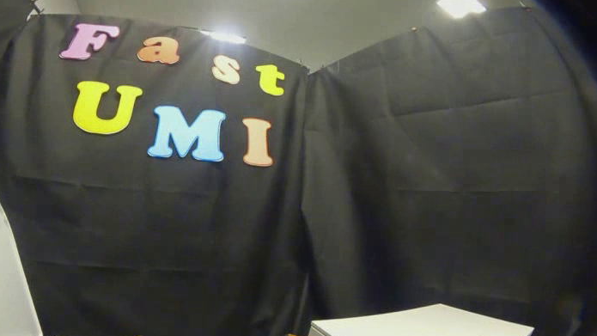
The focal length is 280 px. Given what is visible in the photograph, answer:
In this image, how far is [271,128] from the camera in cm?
153.8

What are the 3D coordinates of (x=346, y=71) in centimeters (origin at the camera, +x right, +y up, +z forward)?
(33.0, 69.6, 167.7)

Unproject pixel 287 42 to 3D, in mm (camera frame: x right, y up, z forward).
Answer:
(-19, 1233, 2203)

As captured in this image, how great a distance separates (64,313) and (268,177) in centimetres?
117.2

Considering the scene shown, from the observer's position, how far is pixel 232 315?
1.066 m

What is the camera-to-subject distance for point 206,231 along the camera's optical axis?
113.3 centimetres

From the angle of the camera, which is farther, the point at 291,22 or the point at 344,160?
the point at 291,22

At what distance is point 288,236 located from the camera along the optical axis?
129.4 cm

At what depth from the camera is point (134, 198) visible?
99.1 cm

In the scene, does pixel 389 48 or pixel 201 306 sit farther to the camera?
pixel 389 48

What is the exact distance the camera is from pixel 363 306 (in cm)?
98.8

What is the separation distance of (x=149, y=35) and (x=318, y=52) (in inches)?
53.05

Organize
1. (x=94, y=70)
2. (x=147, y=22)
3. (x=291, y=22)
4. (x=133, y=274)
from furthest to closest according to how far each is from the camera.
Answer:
(x=291, y=22) > (x=147, y=22) > (x=94, y=70) > (x=133, y=274)

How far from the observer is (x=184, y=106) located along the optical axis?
4.154ft

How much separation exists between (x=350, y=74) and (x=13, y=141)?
1787mm

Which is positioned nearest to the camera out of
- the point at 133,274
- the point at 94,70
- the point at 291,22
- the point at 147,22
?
the point at 133,274

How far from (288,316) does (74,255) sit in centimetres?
92.3

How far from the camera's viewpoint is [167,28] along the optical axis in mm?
1374

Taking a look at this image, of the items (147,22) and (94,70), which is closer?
(94,70)

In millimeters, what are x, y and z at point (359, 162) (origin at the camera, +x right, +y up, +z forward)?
(291, 36, 1328)

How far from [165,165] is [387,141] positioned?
1009 mm

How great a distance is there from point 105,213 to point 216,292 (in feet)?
2.047

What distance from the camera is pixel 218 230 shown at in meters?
1.183
